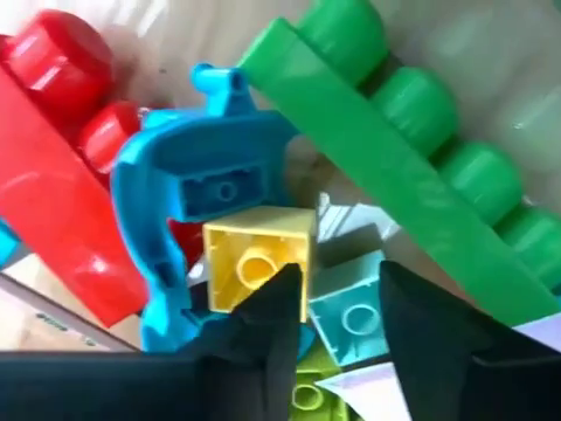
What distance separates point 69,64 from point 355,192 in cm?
10.2

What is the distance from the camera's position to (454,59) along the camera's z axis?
0.12m

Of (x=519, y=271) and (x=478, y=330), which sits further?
(x=519, y=271)

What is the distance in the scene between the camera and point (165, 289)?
0.359ft

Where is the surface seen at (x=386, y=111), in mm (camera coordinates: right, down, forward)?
(31, -29, 108)

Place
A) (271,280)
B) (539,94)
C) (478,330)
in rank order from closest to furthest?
(478,330) < (271,280) < (539,94)

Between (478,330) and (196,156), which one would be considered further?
(196,156)

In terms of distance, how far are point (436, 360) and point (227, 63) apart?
11.7 cm

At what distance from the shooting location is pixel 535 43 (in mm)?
119

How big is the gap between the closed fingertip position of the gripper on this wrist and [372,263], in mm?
32

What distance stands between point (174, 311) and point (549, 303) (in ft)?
0.39

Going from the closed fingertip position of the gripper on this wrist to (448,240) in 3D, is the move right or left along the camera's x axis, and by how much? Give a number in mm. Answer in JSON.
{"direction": "right", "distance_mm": 34}

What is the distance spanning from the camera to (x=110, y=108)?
117 mm

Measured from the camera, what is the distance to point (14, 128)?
0.382ft

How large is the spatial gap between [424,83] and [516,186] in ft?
0.14

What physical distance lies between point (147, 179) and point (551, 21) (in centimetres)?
13.5

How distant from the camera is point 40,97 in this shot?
0.12m

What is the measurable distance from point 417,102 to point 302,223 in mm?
49

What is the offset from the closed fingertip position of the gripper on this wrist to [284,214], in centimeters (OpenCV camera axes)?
(-1.7, -1.9, 1.4)

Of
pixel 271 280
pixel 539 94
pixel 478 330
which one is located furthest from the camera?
pixel 539 94

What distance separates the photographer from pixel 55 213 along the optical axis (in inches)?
4.82

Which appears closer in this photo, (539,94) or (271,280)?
(271,280)

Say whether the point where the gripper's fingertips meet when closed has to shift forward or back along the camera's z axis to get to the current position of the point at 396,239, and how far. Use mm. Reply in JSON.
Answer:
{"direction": "forward", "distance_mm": 41}

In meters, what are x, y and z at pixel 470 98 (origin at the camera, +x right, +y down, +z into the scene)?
(0.067, -0.039, 0.128)

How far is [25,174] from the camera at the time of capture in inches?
4.71

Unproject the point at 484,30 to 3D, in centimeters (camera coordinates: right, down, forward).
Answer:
(6.8, -6.0, 12.1)

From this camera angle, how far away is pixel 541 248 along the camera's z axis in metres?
0.11
